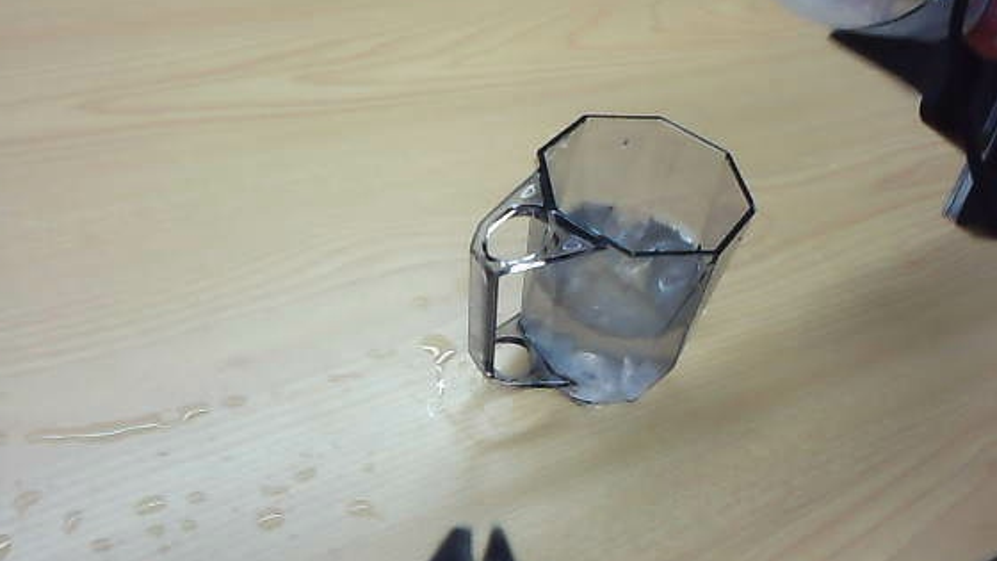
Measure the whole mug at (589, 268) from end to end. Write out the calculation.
Physical size ~ 13.0 cm
Opposite edges: (528, 385), (669, 119)
Size in pixels = sqrt((669 - 528)**2 + (385 - 119)**2) = 301 px
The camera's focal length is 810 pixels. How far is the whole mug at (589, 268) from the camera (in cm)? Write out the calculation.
Distance = focal length * physical size / size in pixels = 810 * 13.0 / 301 = 35.0 cm
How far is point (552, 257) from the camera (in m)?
0.286
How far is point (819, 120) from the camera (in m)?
0.546
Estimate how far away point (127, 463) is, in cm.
30.3
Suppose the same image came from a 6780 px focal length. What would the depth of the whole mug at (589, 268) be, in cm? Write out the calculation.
Distance = focal length * physical size / size in pixels = 6780 * 13.0 / 301 = 292.8 cm
